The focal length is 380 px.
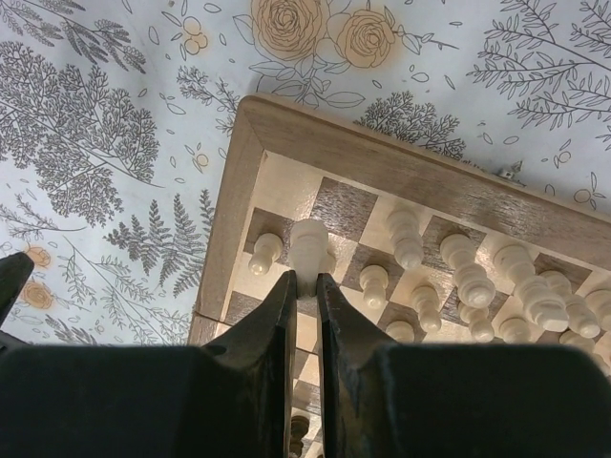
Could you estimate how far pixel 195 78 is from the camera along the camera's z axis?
0.207m

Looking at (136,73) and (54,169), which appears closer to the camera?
(136,73)

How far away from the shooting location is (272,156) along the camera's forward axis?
0.638 ft

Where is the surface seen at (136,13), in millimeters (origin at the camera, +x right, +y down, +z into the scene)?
(-92, -116, 196)

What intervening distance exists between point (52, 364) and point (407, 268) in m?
0.148

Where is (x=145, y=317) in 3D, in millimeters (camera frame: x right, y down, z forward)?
(-128, 66, 291)

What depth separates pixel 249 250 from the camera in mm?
221

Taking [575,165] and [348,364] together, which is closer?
[348,364]

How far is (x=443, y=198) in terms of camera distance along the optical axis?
193mm

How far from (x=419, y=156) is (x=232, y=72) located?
4.33 inches

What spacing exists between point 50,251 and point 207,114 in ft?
0.553

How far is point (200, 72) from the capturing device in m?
0.205

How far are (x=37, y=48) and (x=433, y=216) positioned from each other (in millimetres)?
241

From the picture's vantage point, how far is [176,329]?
0.960 feet

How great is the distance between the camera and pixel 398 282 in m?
0.217

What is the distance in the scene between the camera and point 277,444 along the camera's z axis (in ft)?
0.324

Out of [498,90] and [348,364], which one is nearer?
[348,364]

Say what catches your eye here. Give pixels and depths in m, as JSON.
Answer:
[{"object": "cream pawn", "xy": [264, 252], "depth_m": 0.201}]
